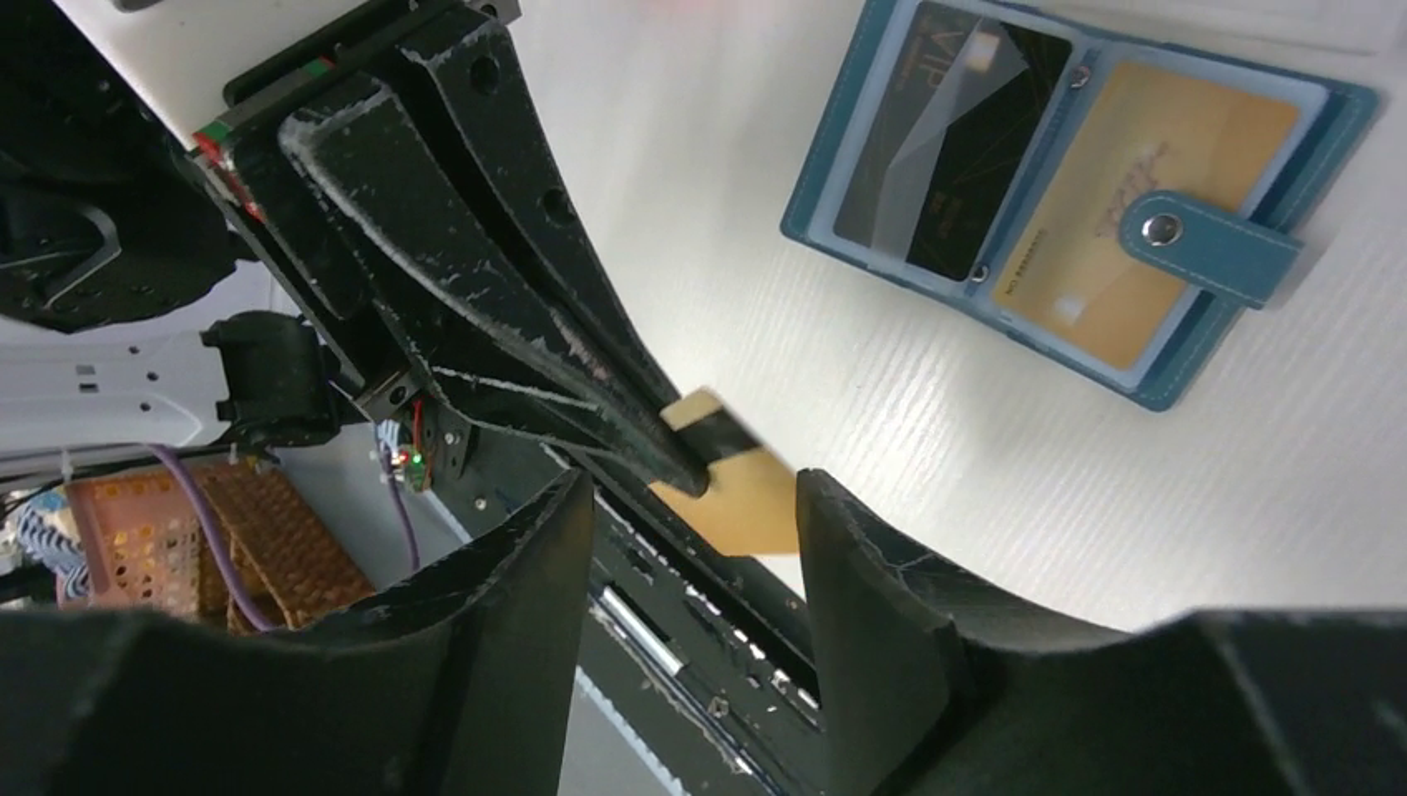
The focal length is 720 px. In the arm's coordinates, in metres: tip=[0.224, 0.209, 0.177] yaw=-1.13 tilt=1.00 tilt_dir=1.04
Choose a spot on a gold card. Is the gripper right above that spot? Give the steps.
Gold card: at (1180, 133)
Spot straight below the gripper: (778, 459)
Error right in the picture ≈ 0.059 m
Error up in the picture ≈ 0.090 m
Picture right, in the arm's axes = (cos(yaw), sin(yaw)) = (cos(-1.13), sin(-1.13)) = (0.427, -0.904)
Picture up, in the arm's axes = (-sin(yaw), cos(yaw)) = (0.904, 0.427)
Move = error right × picture right + error up × picture up = 0.059 × (0.427, -0.904) + 0.090 × (0.904, 0.427) = (0.107, -0.015) m
Target = tip + move = (0.224, 0.209) + (0.107, -0.015) = (0.331, 0.194) m
Distance to move = √(0.107² + (-0.015)²) = 0.108 m
Lined up (within 0.02 m)? 0.108 ≥ 0.02, so no
